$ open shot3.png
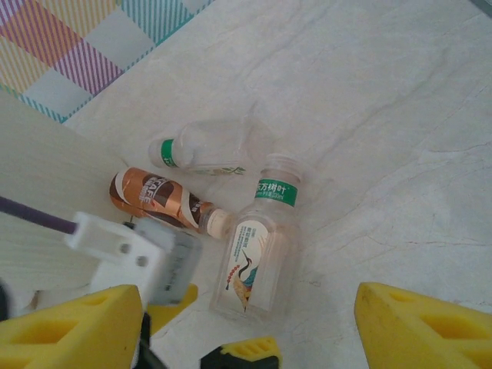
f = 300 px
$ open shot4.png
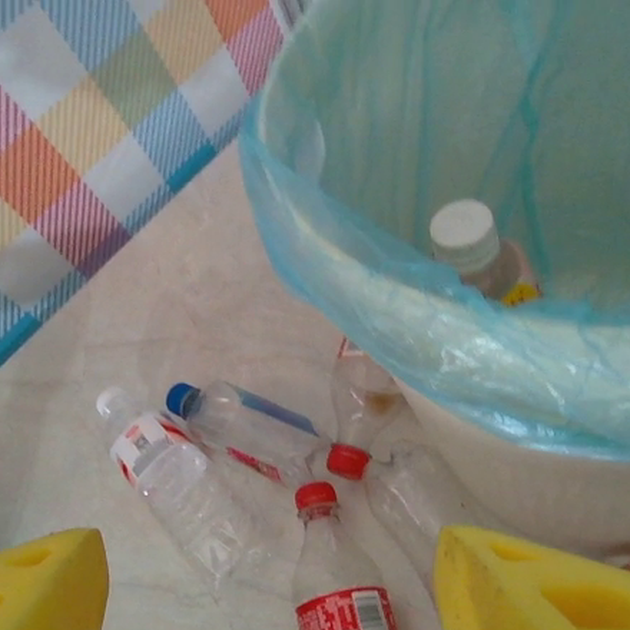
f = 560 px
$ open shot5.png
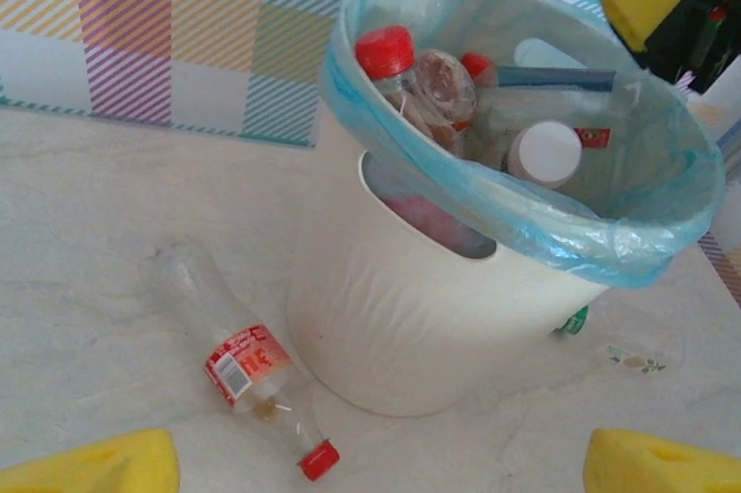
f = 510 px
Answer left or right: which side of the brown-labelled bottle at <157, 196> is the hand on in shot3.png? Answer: Right.
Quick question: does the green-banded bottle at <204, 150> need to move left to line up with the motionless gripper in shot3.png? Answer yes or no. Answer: No.
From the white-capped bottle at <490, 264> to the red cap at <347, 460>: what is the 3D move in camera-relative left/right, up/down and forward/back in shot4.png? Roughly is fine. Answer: Left 47 millimeters, then down 124 millimeters, then forward 142 millimeters.
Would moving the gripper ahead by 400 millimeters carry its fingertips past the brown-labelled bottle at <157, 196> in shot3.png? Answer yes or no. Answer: Yes.
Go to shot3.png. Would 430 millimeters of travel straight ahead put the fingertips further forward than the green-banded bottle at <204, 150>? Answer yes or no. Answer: Yes.
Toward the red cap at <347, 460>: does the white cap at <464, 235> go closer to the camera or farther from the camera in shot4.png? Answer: Farther.
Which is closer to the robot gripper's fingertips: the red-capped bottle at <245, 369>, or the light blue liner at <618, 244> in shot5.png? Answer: The light blue liner.
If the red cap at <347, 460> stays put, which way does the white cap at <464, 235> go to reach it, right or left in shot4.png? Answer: Left.
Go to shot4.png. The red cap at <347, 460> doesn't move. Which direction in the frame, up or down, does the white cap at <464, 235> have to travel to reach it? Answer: Down.
